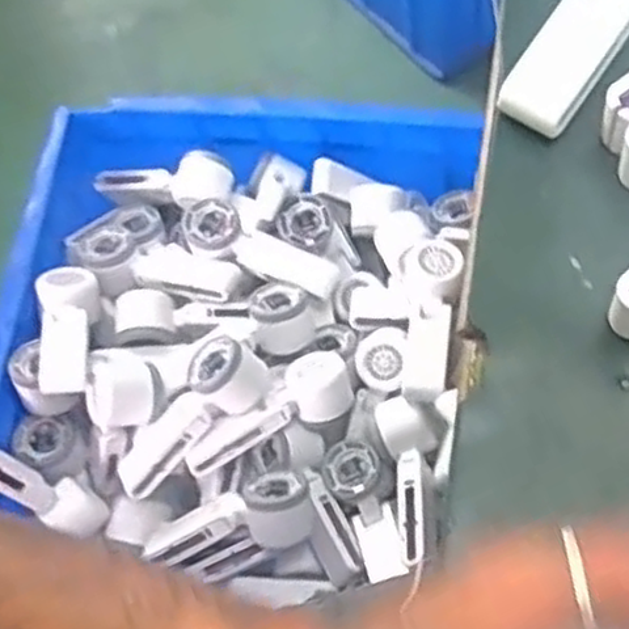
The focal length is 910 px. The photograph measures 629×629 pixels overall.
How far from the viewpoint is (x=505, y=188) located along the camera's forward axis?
504mm

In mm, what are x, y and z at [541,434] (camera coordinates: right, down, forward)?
(113, 60, 442)

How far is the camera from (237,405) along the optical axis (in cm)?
87.1

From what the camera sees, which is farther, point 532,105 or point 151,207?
point 151,207

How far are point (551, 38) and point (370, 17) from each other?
42.61 inches

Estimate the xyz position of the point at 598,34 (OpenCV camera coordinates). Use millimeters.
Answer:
(164, -162, 515)

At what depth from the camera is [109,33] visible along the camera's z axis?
1628 millimetres

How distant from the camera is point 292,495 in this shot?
0.83 m

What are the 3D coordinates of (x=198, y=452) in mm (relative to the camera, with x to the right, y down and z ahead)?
(-104, 128, 866)

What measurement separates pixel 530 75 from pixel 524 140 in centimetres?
3.6

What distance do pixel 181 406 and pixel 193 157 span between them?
296 mm

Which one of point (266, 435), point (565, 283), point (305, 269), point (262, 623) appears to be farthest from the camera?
point (305, 269)

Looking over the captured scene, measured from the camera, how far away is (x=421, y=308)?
877 millimetres

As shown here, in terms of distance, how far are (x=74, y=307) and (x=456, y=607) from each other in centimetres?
71.0

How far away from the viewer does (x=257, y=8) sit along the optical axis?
164.1 cm

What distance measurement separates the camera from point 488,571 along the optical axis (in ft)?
1.01

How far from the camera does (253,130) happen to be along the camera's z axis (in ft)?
3.41

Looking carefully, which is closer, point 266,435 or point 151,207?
point 266,435

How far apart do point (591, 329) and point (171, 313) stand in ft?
1.90

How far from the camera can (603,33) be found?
20.30 inches

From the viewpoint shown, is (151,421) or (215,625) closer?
(215,625)

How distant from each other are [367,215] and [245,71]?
0.73 metres

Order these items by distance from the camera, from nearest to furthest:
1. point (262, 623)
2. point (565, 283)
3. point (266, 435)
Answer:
point (262, 623)
point (565, 283)
point (266, 435)
